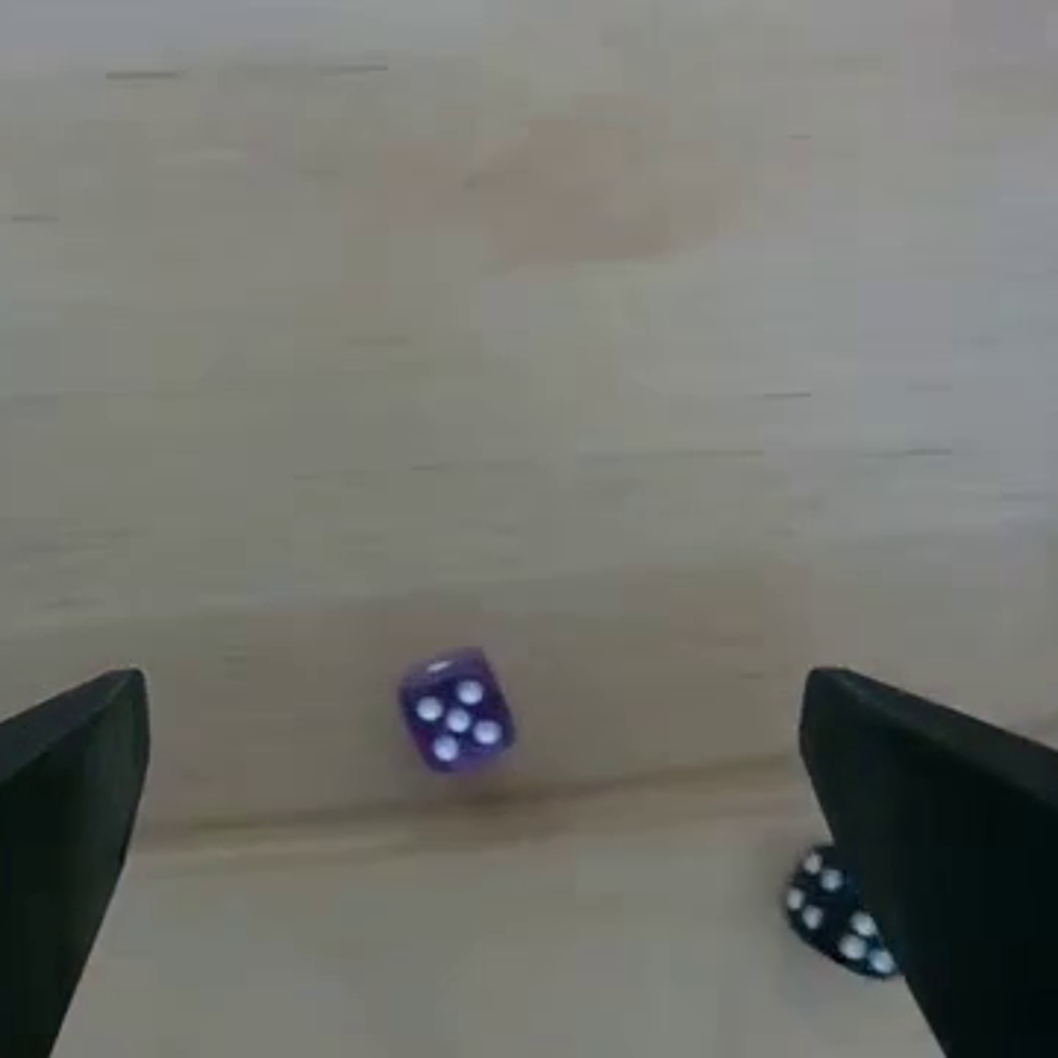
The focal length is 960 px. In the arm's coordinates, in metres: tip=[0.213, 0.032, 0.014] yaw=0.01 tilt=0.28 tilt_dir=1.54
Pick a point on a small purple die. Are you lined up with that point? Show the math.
Small purple die: pixel (456, 709)
Going straight down, the gripper lands at: (466, 657)
Gap right in the image ≈ -0.002 m
Gap up in the image ≈ -0.007 m
Image right, in the arm's axes = (cos(yaw), sin(yaw)) = (cos(0.01), sin(0.01)) = (1.000, 0.010)
Image up, in the arm's axes = (-sin(yaw), cos(yaw)) = (-0.010, 1.000)
Move = gap right × image right + gap up × image up = -0.002 × (1.000, 0.010) + (-0.007) × (-0.010, 1.000) = (-0.002, -0.007) m
New position = tip + move = (0.213, 0.032) + (-0.002, -0.007) = (0.211, 0.025) m
Length of the move = √((-0.002)² + (-0.007)²) = 0.007 m
Lined up (within 0.02 m)? 0.007 < 0.02, so yes
